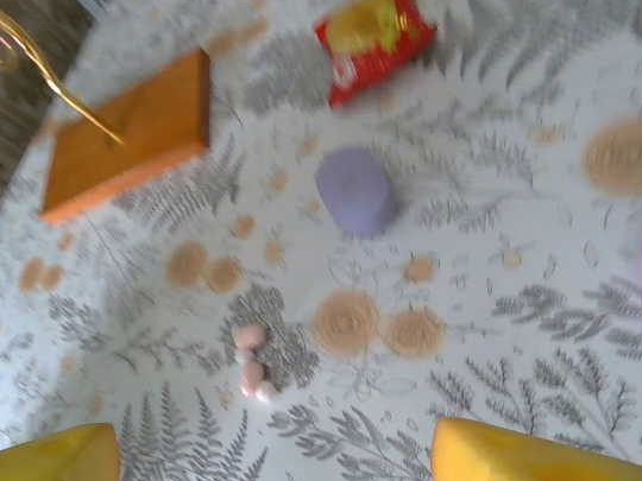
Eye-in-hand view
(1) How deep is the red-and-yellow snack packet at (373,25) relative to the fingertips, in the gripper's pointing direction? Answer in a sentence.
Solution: Depth-wise, along the approach, the red-and-yellow snack packet at (373,25) lies in front of the fingers by 30.0 centimetres.
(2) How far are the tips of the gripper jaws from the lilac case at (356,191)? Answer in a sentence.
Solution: The gap from the gripper tips to the lilac case at (356,191) is around 20.9 centimetres.
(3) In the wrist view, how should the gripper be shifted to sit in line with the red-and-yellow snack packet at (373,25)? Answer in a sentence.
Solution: The gripper is lined up with the red-and-yellow snack packet at (373,25) once it moves 7.5 centimetres to the right and 9.0 centimetres up.
